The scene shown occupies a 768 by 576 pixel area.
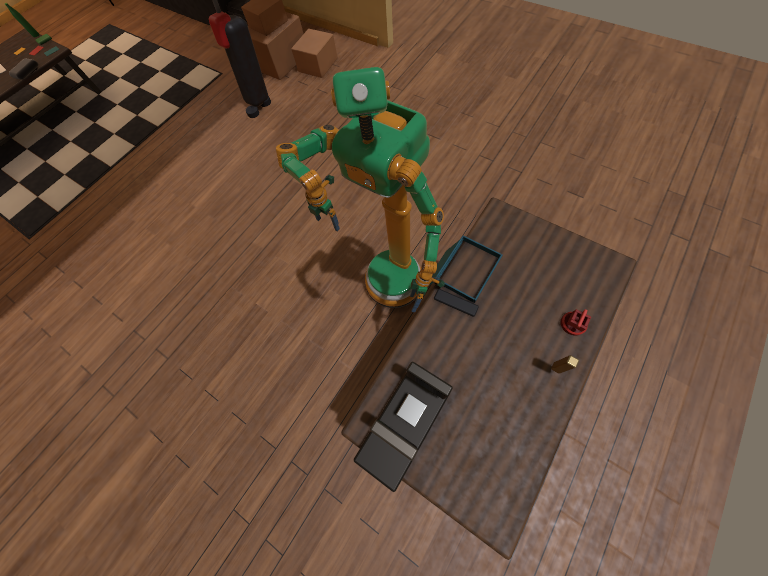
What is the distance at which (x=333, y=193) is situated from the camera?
280.0cm

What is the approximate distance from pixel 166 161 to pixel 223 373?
219.7 cm

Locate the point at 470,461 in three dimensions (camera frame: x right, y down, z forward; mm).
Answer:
(313, 627, 1177)

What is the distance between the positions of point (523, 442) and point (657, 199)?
2.47 meters

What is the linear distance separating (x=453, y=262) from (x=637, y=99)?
2.96 m

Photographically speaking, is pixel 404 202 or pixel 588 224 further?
pixel 588 224

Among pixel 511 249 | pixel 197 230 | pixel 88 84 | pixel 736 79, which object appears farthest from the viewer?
pixel 88 84

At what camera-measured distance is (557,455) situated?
6.304 feet

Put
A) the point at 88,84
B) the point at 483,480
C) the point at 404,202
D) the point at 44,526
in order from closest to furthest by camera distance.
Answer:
the point at 483,480, the point at 404,202, the point at 44,526, the point at 88,84

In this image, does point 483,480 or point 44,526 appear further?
point 44,526

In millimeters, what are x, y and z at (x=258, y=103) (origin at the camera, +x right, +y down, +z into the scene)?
(-1234, -1814, 3201)

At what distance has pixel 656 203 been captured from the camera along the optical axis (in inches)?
99.81

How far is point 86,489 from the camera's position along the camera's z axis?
2032 millimetres

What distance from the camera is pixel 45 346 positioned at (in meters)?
2.43

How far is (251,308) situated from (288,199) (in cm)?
100.5

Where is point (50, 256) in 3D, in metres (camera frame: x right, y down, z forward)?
(-2.821, -0.266, 2.754)

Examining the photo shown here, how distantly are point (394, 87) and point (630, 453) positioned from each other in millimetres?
3537

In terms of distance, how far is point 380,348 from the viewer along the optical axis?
2.25m

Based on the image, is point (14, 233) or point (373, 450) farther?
point (14, 233)

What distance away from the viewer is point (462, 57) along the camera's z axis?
11.061 feet

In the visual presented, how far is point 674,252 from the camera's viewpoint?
236.6cm

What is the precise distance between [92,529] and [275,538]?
1.12 metres

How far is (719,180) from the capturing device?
2.58 meters
